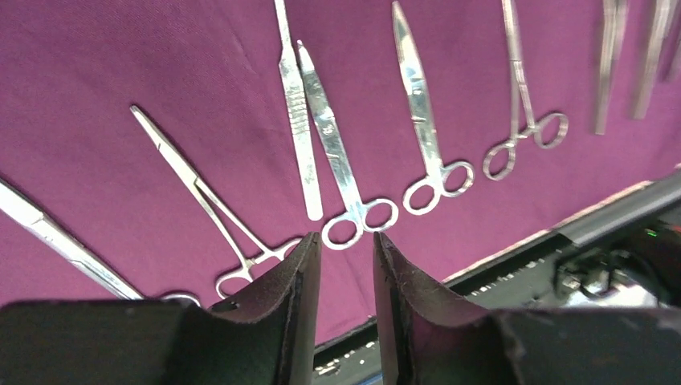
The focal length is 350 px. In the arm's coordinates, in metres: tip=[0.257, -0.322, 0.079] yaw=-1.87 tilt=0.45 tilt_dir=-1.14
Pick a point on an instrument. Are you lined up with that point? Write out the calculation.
Instrument: at (358, 208)
Where the gripper would land: (311, 173)
Gap right in the image ≈ 0.030 m
Gap up in the image ≈ -0.032 m
Image right, in the arm's axes = (cos(yaw), sin(yaw)) = (cos(-1.87), sin(-1.87)) = (-0.295, -0.956)
Image up, in the arm's axes = (-sin(yaw), cos(yaw)) = (0.956, -0.295)
Move = gap right * image right + gap up * image up = 0.030 * (-0.295, -0.956) + (-0.032) * (0.956, -0.295) = (-0.039, -0.019) m
Target = tip + move = (0.257, -0.322) + (-0.039, -0.019) = (0.218, -0.341) m
Length of the move = sqrt((-0.039)^2 + (-0.019)^2) = 0.043 m
Lined up (within 0.02 m)? 0.043 >= 0.02, so no
